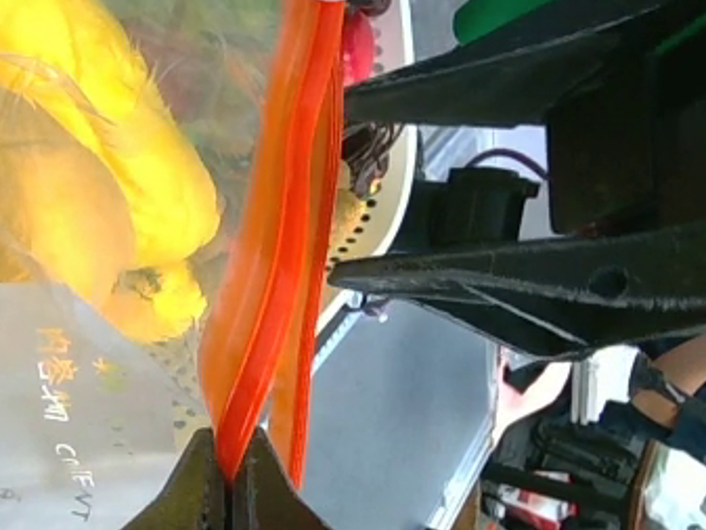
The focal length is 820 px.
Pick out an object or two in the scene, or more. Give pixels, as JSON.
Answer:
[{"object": "zipper", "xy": [279, 212]}, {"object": "white label", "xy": [7, 401]}]

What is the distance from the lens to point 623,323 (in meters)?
0.241

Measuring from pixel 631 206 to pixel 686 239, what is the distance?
4.5 cm

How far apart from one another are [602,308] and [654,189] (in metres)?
0.036

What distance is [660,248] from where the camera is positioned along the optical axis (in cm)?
20.8

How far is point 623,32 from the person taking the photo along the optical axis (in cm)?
23.0

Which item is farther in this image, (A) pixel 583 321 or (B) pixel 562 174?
(B) pixel 562 174

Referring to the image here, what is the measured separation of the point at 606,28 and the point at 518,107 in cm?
4.6

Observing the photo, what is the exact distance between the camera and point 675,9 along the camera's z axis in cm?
22.2

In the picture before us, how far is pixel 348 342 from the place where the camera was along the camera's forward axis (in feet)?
2.429

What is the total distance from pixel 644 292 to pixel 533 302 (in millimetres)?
46

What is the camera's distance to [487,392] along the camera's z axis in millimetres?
1154

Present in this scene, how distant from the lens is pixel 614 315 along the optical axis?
0.802 ft

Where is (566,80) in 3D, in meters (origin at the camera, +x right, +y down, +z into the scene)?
(0.061, -0.053, 0.254)

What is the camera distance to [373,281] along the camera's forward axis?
24.5cm

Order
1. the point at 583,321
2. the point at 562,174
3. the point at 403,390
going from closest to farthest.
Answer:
the point at 583,321 → the point at 562,174 → the point at 403,390

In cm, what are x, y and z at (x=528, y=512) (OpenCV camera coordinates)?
(93.1, 132.7, 444.5)
